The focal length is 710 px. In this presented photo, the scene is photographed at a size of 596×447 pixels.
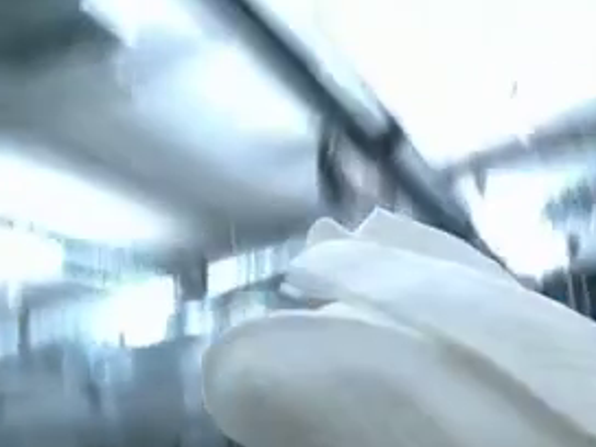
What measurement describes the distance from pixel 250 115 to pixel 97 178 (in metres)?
0.89

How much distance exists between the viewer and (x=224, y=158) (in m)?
3.69

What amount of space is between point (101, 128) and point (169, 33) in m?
0.72

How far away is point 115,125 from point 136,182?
530mm

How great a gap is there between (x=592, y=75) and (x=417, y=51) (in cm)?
97.0

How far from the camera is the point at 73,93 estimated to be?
305.3 centimetres

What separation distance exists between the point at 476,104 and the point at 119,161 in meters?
1.75

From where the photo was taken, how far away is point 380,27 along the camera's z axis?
2.87m

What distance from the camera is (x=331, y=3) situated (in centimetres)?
271.7

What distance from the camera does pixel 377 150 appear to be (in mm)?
2031

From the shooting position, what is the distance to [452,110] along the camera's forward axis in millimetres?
3527

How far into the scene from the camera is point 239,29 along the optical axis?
140.8cm

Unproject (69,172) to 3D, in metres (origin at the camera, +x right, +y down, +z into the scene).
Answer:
(-1.060, -0.232, 3.614)

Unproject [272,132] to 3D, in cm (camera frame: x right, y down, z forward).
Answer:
(-10.5, -42.9, 352.5)

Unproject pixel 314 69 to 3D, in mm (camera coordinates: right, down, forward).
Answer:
(42, -330, 1582)

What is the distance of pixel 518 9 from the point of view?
284.8 cm

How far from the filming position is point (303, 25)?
147.3cm
